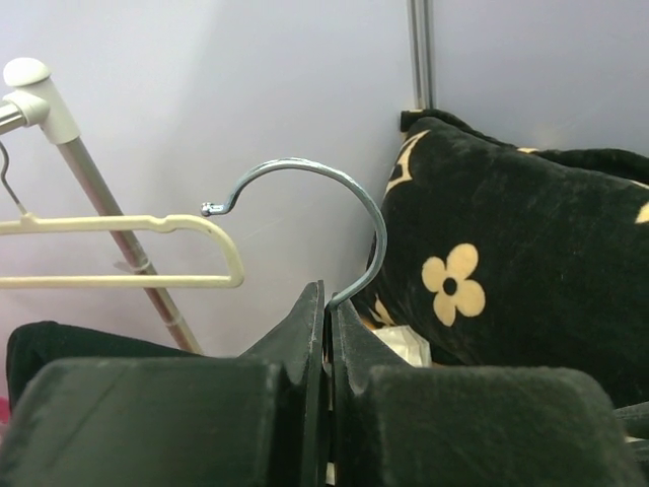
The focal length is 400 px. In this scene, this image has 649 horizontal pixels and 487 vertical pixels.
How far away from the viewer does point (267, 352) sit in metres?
0.083

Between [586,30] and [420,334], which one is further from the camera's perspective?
[420,334]

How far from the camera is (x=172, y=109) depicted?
1.742 feet

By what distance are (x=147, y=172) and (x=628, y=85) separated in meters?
0.637

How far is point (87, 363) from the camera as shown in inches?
1.34

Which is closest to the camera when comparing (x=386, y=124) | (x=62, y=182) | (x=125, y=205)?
(x=62, y=182)

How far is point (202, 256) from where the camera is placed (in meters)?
0.640

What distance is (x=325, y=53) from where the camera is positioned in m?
0.620

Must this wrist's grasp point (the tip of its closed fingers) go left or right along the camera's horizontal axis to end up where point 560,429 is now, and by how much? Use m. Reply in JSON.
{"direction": "right", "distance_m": 0.019}

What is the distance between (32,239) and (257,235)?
12.35 inches

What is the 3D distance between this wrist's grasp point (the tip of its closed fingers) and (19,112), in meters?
0.303

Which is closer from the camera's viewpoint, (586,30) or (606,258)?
(606,258)

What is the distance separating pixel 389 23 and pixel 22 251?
642 millimetres

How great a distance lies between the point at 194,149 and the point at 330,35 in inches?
10.88

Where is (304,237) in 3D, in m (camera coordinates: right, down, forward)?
(-0.049, -0.017, 0.746)

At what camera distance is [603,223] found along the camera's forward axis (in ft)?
1.374

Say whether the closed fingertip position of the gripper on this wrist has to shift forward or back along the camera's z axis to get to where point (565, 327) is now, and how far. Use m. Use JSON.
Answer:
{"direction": "forward", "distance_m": 0.270}

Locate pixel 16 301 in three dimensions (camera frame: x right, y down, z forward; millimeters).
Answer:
(-412, 72, 514)

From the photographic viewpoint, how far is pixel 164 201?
1.877 feet

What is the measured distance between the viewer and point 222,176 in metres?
0.607

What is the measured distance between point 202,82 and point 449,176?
37.2 centimetres

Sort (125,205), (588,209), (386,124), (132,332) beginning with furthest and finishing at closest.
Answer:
(386,124)
(132,332)
(125,205)
(588,209)

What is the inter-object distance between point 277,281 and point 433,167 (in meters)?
0.349

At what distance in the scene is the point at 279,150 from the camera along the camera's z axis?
0.645 meters

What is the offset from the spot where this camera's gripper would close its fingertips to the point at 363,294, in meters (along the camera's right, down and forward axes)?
(0.065, 0.075, 0.634)

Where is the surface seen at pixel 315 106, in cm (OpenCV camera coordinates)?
(-2.4, -23.1, 64.8)

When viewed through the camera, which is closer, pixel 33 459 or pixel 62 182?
pixel 33 459
